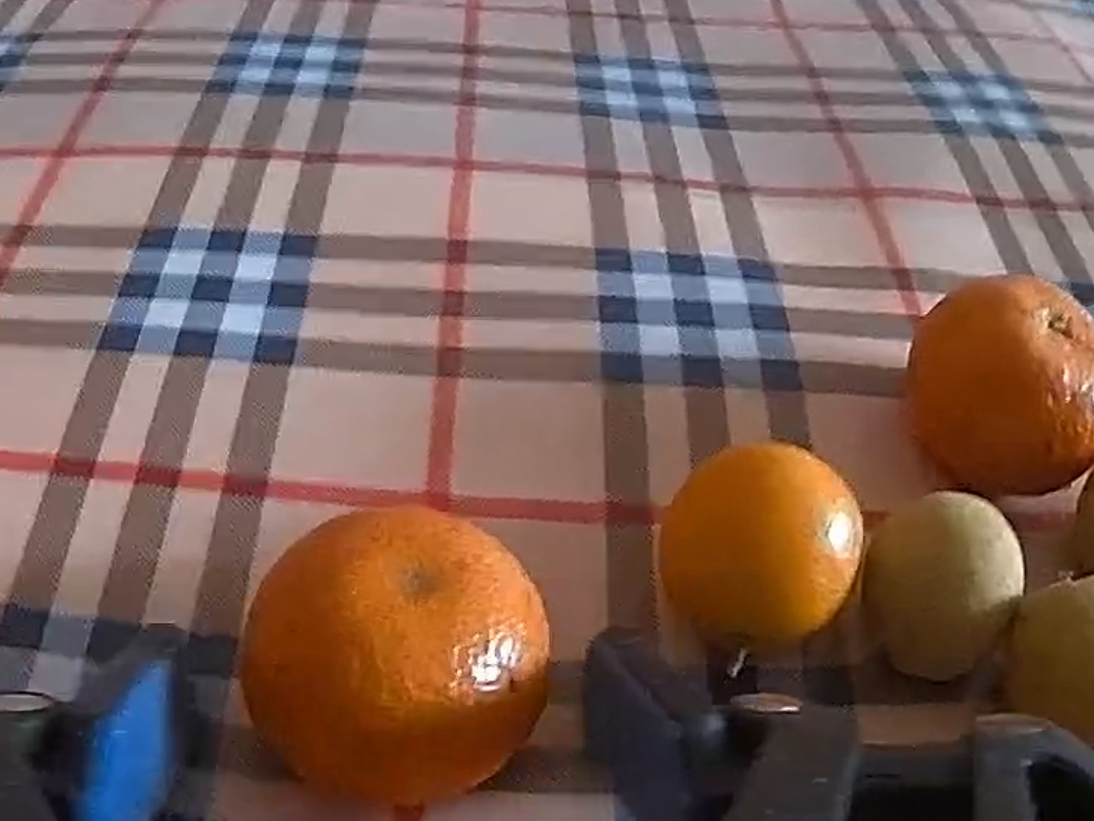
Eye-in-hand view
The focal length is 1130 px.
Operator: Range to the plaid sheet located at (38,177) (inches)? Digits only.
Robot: 10.2
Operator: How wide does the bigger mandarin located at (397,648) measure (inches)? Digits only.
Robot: 1.6
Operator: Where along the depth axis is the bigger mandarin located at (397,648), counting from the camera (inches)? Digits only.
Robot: 5.5
